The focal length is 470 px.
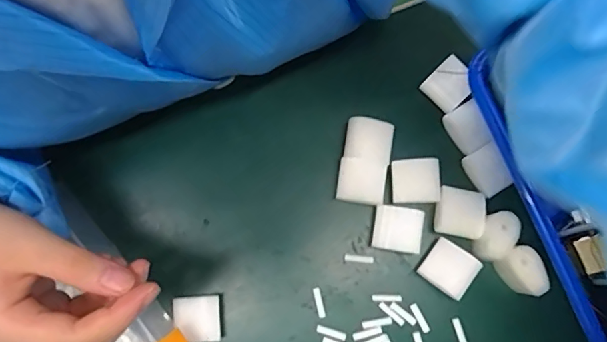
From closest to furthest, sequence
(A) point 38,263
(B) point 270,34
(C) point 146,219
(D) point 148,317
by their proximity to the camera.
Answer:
(A) point 38,263 < (B) point 270,34 < (D) point 148,317 < (C) point 146,219

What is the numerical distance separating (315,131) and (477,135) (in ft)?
0.42

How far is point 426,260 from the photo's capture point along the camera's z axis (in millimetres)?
361

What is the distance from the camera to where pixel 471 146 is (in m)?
0.37

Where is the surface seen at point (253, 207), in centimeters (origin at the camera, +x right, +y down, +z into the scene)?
(-4.0, 3.0, 38.3)

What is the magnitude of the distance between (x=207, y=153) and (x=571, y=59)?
0.27m

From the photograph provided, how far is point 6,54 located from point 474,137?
1.028ft

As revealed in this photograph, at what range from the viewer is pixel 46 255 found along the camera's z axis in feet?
0.75

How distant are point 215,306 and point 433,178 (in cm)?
19.4

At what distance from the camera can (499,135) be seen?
0.36 metres

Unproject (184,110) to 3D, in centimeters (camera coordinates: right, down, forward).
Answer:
(-9.9, -5.1, 39.3)

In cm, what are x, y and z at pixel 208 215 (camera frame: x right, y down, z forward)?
(-7.7, 3.6, 37.9)

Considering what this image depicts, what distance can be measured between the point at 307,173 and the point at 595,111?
209mm

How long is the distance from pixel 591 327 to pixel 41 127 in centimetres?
39.1

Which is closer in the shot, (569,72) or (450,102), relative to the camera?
(569,72)

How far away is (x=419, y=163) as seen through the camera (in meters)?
0.37

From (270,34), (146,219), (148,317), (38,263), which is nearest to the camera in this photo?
(38,263)

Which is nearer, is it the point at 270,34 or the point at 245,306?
the point at 270,34

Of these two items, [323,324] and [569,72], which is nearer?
[569,72]

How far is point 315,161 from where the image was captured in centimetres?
38.6

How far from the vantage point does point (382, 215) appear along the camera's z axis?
0.36 meters

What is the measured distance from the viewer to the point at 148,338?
0.33 m

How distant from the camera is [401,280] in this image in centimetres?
36.8
